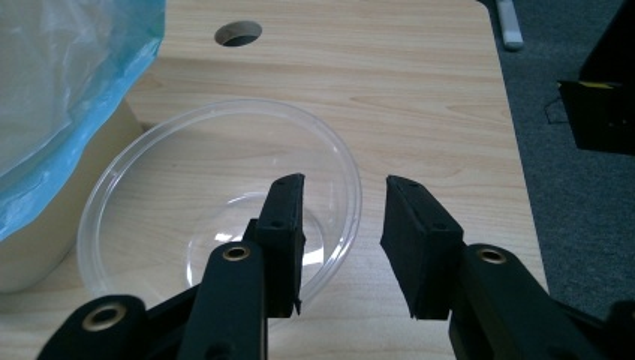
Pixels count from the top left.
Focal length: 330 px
Input: Verify: the lined bin @ (45, 113) has smaller depth from the camera than point (442, 101). Answer yes or no.
Output: Yes
Input: Can you tell if the bowl @ (187, 173) is more than 100 millimetres away from the camera? Answer yes or no.
Output: Yes
Input: What's the camera depth reading for point (108, 21)? Roughly is fine. Don't use digits.
Output: One hundred seventy-five millimetres
Input: What depth would a depth sensor at the camera report for point (137, 173)? Roughly is fine. Don't use digits.
Output: Two hundred thirty-five millimetres
Input: How far away from the viewer does point (289, 254) sit? Roughly is fine. Don't use digits.
Output: Seventy-five millimetres
Input: Report the point-to-point distance between the lined bin @ (45, 113) and the bowl @ (187, 173). Roughly is fine. Don't use digits.
Output: Eighty-eight millimetres
